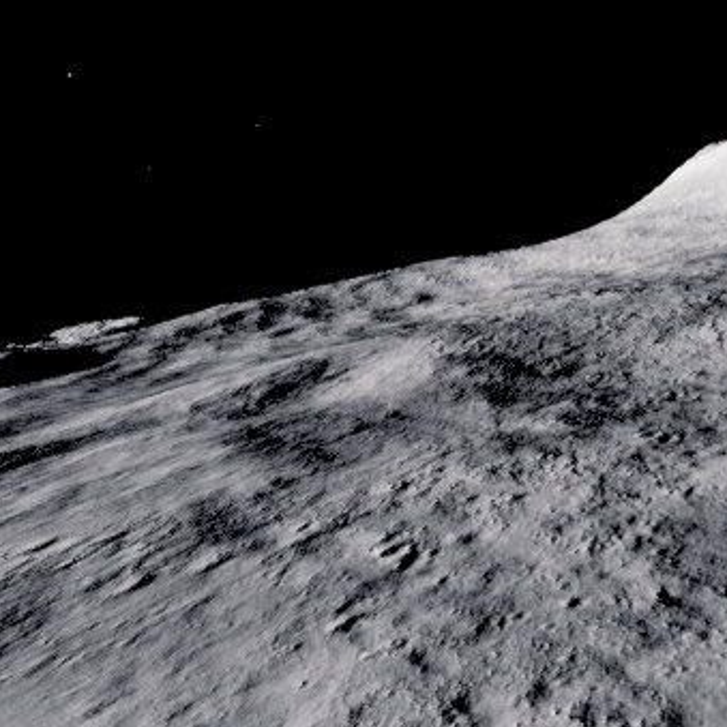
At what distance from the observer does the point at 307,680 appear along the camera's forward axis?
1142cm

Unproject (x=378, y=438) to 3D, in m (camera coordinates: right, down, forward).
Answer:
(0.83, 3.63, 32.92)

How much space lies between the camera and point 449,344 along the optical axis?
6012 centimetres

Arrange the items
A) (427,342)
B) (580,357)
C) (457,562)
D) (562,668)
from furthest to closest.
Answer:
1. (427,342)
2. (580,357)
3. (457,562)
4. (562,668)

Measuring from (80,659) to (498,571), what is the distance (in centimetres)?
900

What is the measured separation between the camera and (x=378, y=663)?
37.4 feet

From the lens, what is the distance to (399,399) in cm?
4269

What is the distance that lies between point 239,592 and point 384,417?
22.4m

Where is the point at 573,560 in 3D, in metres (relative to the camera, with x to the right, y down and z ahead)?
(4.38, 4.10, 13.97)

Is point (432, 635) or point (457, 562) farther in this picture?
point (457, 562)

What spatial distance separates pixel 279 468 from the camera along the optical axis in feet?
99.0

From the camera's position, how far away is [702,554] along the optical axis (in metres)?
12.8

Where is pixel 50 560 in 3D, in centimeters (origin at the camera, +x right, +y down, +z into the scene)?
(-1029, 658, 2367)

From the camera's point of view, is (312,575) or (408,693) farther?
(312,575)

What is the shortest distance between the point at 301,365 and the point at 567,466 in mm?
49232

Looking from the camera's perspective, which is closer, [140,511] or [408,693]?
[408,693]

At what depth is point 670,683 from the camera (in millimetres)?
8723

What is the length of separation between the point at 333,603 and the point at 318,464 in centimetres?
1502

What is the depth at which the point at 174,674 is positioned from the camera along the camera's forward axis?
43.0 ft

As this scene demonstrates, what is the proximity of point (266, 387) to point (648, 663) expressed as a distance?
176 ft

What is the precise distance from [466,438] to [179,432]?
2506 centimetres

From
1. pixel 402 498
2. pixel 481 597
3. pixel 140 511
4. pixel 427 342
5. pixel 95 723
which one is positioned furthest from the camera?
pixel 427 342

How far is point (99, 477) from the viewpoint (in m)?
36.3
